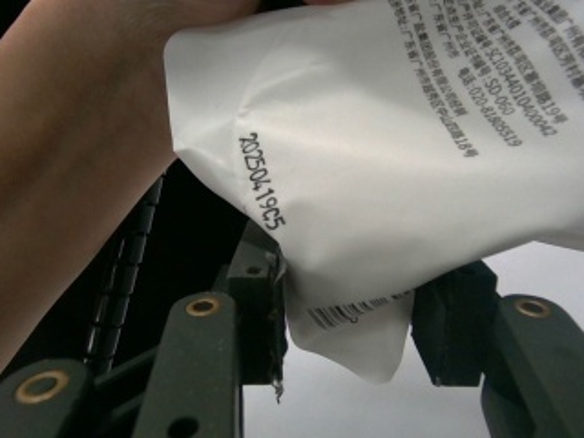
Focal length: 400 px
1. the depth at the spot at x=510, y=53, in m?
0.077 meters
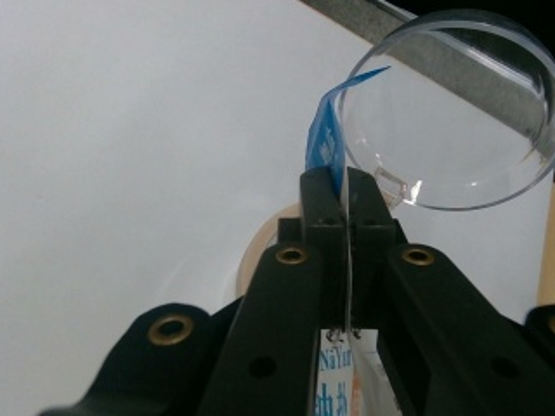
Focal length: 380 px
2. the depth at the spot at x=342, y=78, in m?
0.329 meters
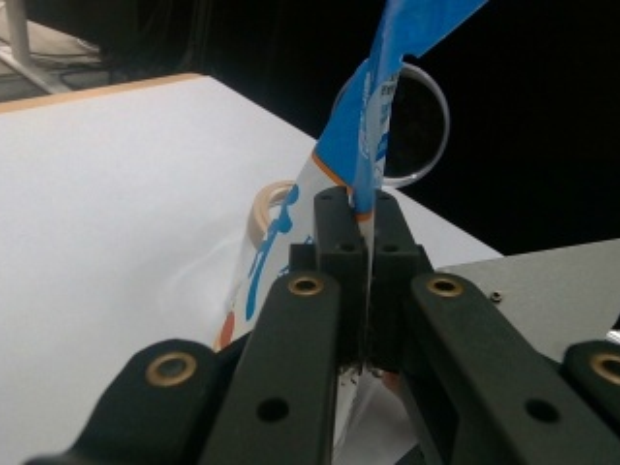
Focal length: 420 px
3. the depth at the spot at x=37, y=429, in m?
0.216 meters
